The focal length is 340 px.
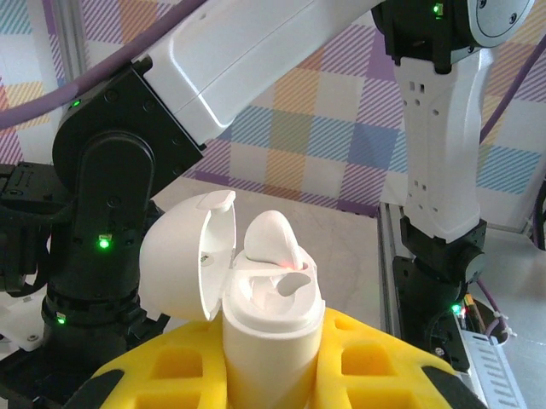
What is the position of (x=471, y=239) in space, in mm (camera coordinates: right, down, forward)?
(219, 37, 358)

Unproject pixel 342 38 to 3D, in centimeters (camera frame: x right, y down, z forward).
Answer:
(14.0, -31.4, 62.5)

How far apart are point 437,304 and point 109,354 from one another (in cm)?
36.9

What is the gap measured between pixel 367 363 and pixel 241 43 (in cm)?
16.0

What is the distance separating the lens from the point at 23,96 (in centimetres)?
67.4

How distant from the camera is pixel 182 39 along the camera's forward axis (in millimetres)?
161

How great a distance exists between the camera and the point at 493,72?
58.8 centimetres

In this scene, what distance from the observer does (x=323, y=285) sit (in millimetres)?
479

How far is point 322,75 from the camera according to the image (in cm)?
66.1

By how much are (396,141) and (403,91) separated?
1.358ft

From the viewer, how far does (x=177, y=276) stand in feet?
0.214

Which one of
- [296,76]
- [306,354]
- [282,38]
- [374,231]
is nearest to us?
[306,354]

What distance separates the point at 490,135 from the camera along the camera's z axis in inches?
24.85

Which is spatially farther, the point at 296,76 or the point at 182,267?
the point at 296,76

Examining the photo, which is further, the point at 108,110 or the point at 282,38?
the point at 282,38

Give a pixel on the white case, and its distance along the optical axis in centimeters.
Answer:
(273, 336), 5.8 centimeters

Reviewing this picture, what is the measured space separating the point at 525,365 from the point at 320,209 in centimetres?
39.7

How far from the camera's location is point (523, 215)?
0.677 metres
